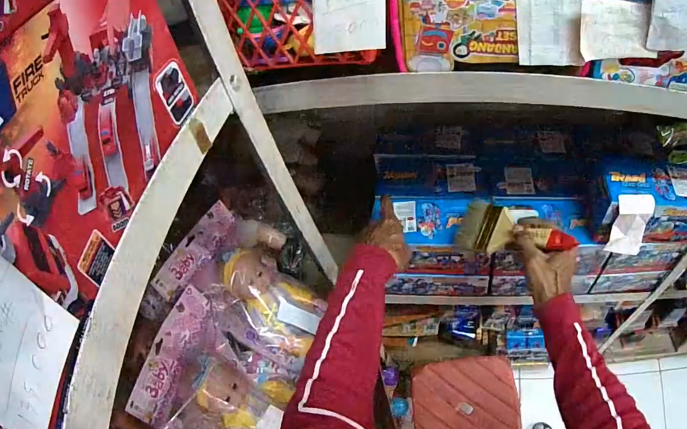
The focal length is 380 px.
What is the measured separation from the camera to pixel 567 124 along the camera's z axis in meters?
0.708

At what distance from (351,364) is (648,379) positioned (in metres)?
1.389

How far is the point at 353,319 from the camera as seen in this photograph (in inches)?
16.54

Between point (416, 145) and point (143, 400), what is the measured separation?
2.230ft

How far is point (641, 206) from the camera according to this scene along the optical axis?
428 millimetres

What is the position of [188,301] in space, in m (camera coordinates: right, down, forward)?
(-0.263, 0.137, 0.583)

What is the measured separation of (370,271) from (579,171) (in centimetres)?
45.7

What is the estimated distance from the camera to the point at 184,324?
0.571 metres

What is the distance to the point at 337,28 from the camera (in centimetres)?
31.8

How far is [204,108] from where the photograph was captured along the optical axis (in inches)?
12.11

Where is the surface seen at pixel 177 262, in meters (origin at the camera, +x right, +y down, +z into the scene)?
(-0.305, 0.080, 0.641)

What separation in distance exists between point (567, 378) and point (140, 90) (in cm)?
50.5

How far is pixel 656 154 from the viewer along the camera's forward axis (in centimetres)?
61.6

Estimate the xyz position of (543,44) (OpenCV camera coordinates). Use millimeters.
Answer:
(187, -173, 312)

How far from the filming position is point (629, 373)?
3.410ft

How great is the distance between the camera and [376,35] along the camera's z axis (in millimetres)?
313
